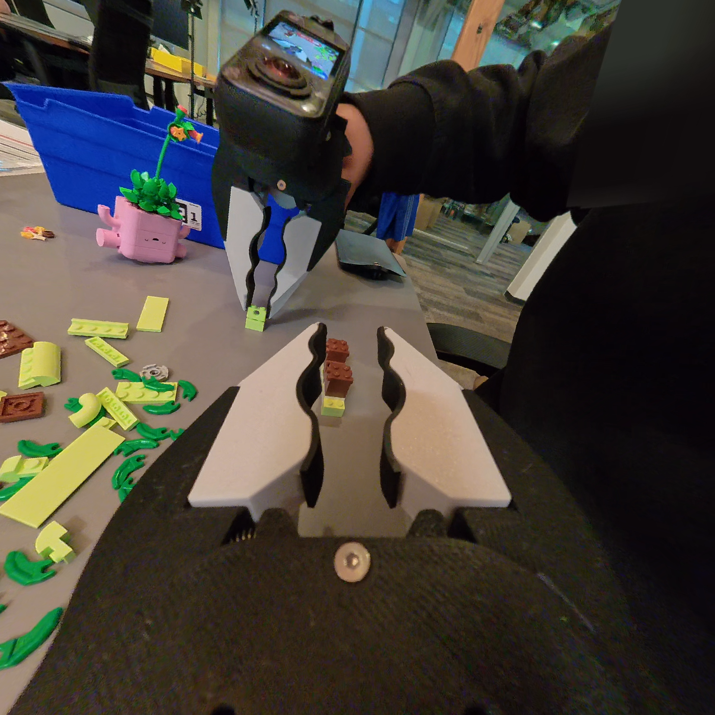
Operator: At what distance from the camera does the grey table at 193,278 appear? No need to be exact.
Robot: Looks like 31 cm.
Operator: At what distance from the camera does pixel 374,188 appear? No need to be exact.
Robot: Looks like 30 cm.
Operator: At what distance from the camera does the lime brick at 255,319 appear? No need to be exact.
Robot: Looks like 28 cm.
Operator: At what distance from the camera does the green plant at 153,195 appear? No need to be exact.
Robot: Looks like 27 cm.
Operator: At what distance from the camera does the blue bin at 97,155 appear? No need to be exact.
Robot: Looks like 31 cm.
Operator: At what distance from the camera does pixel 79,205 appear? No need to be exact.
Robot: Looks like 34 cm.
